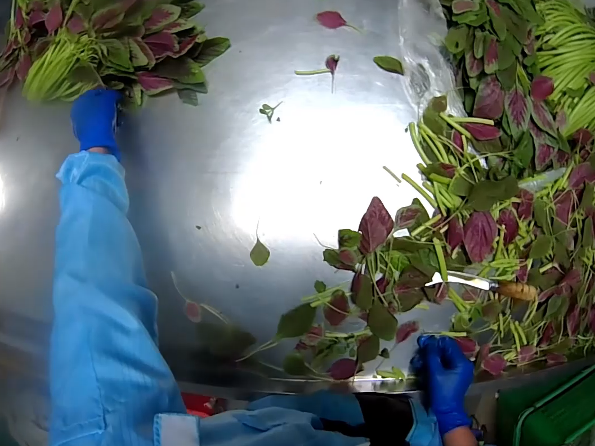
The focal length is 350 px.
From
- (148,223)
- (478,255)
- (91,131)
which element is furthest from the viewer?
(148,223)

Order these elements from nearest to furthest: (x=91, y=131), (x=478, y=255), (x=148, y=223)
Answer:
(x=91, y=131)
(x=478, y=255)
(x=148, y=223)

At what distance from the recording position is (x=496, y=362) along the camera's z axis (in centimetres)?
49.1

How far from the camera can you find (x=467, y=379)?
1.460 ft

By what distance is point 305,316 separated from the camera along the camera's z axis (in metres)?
0.506

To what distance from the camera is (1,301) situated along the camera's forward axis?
0.536 meters

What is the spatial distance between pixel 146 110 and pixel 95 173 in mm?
193

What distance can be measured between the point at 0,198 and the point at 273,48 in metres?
0.627

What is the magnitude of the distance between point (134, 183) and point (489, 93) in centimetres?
56.9

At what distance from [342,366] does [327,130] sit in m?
0.365

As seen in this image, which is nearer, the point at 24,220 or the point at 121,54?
the point at 121,54

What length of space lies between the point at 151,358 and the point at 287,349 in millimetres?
284

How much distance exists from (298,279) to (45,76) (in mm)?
547

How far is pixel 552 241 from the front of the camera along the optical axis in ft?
1.569

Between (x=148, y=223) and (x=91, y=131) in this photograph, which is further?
(x=148, y=223)

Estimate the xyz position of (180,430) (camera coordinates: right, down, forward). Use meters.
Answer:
(-0.073, 0.140, 0.191)

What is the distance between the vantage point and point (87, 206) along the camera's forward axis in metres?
0.339

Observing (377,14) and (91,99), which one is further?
(377,14)

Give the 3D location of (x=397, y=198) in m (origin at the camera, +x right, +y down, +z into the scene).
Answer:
(0.146, -0.034, 0.491)

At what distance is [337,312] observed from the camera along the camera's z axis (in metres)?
0.503

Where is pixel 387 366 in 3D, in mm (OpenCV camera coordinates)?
(148, 230, 513)

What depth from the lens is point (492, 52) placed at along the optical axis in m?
0.397

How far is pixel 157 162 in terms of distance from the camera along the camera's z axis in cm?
50.6
